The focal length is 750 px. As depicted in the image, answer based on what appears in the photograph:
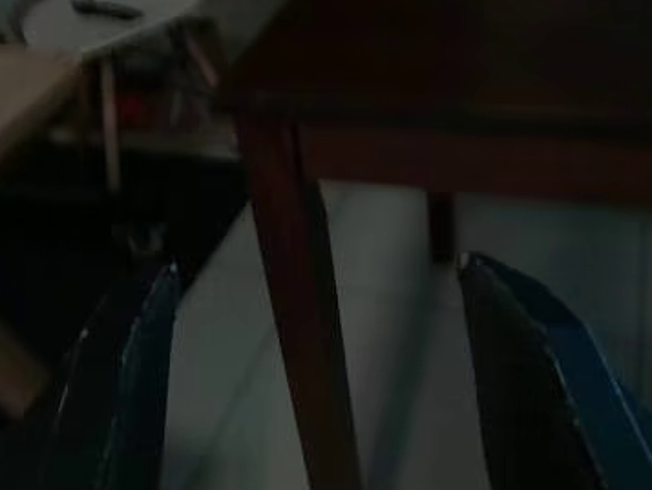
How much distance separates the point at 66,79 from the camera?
0.465 m

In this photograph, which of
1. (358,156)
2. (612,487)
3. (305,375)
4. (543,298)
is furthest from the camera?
(305,375)

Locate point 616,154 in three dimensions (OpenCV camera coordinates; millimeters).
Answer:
(149, -47, 396)

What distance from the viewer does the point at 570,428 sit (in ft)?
0.258

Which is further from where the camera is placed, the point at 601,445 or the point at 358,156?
the point at 358,156

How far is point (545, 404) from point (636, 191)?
1.171 ft

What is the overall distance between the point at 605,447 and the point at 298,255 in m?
0.460

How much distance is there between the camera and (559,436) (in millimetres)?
81

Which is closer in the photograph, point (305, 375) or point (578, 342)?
point (578, 342)

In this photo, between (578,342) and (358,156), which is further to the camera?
(358,156)

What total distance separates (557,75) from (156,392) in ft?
1.235

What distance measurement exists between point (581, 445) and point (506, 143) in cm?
35.1

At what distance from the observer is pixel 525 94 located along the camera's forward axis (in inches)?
16.04

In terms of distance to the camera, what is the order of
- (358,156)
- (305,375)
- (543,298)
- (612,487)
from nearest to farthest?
1. (612,487)
2. (543,298)
3. (358,156)
4. (305,375)

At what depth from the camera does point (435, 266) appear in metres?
1.267

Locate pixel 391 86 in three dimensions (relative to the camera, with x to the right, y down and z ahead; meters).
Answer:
(0.038, -0.091, 0.431)

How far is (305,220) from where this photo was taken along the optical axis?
20.05 inches

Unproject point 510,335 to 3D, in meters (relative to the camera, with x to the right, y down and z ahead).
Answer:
(0.022, 0.011, 0.094)

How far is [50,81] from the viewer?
0.456 metres

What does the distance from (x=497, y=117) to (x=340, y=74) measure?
0.101 meters

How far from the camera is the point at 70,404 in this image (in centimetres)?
7.6

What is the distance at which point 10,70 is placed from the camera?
1.545 ft

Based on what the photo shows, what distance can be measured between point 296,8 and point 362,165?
0.485 feet
